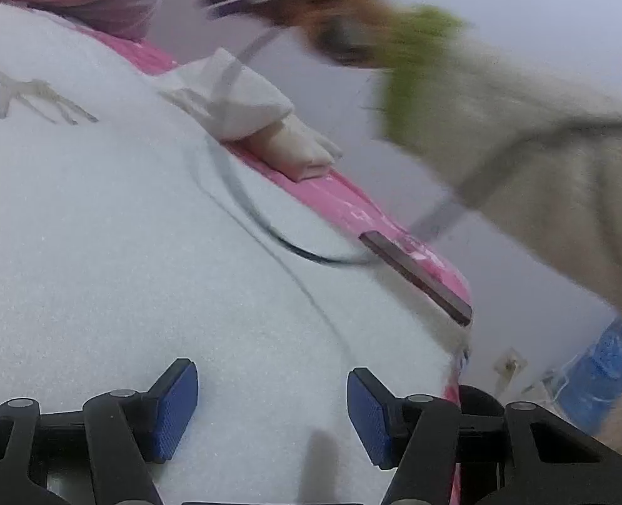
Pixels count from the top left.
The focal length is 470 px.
Which sits further from the lens, pixel (x=214, y=65) or pixel (x=304, y=457)?
The more distant is pixel (x=214, y=65).
Which sits further from the lens, pixel (x=95, y=213) or pixel (x=209, y=64)?
The more distant is pixel (x=209, y=64).
Which sits further from the lens, pixel (x=582, y=391) or pixel (x=349, y=85)?
The more distant is pixel (x=349, y=85).
what is distance of pixel (x=228, y=421) to the camera
Report lengths in cm. Roughly is fine.
Maybe 14cm.
